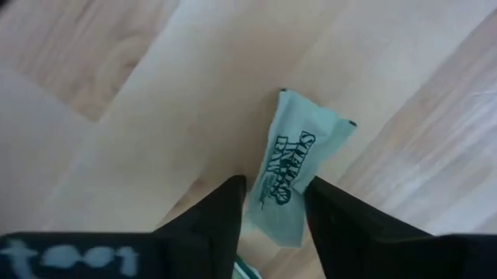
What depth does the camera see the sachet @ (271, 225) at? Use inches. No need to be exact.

4

